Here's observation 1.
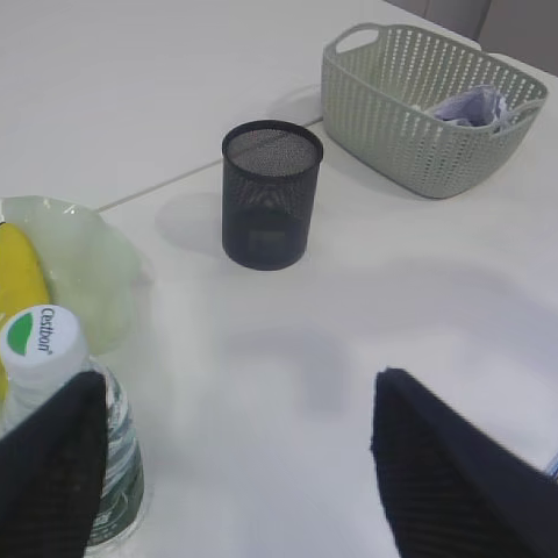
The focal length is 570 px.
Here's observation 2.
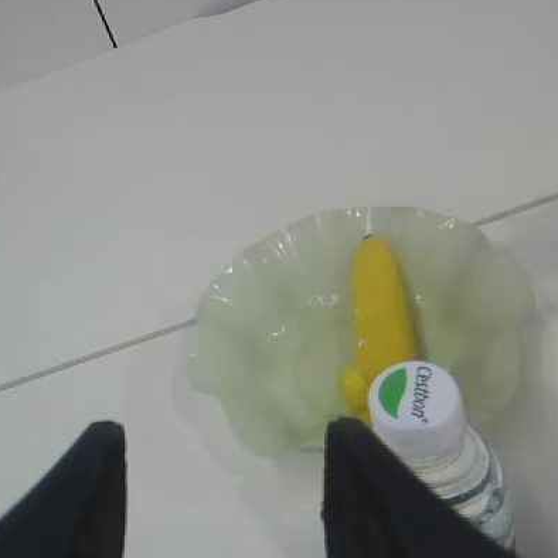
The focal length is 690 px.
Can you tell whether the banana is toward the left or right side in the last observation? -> Right.
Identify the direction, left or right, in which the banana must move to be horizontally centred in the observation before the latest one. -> Right.
